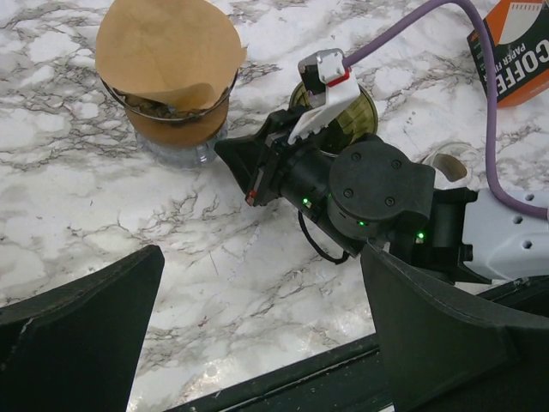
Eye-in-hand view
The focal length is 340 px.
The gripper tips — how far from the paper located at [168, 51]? 0.186 meters, roughly.
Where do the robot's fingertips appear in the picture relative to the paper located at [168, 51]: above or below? In the picture, the robot's fingertips are below the paper located at [168, 51].
